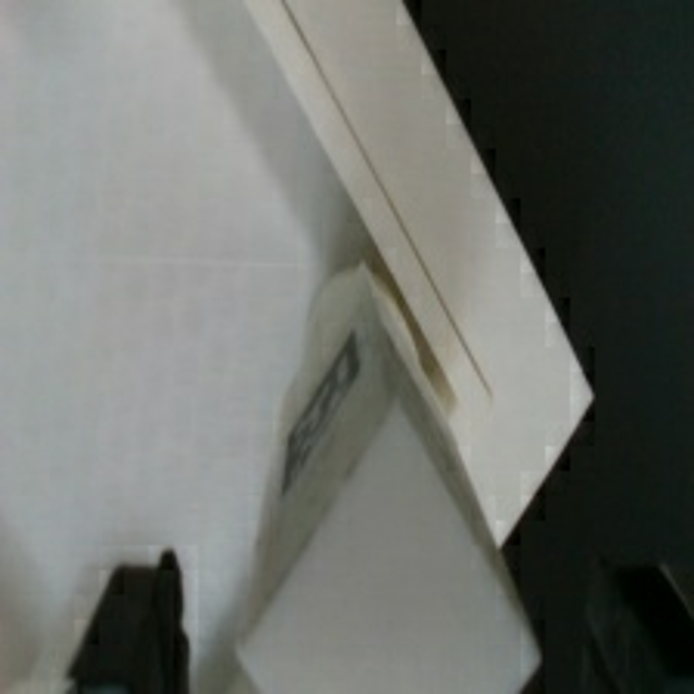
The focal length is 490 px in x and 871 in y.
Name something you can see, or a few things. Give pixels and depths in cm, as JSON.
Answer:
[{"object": "leg", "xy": [388, 512], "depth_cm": 6.5}]

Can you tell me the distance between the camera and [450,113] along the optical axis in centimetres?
11.8

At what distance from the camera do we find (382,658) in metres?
0.07

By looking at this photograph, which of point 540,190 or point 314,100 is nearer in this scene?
point 314,100

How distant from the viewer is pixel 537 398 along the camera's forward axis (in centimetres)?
13.0

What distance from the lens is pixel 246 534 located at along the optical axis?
0.524 feet

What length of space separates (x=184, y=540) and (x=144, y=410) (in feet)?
0.09

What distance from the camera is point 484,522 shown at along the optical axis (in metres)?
0.08

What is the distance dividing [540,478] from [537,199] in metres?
0.05

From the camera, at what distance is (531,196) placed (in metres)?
0.15

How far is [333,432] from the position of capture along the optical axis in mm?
79

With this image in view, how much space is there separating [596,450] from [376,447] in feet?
0.42

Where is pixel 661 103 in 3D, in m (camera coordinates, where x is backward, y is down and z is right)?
(-0.150, -0.041, 0.095)

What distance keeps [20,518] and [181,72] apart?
0.314ft

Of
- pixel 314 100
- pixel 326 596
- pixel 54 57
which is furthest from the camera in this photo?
pixel 54 57

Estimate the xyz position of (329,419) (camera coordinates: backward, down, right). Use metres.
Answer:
(-0.083, 0.008, -0.004)

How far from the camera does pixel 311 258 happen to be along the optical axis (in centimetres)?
14.9
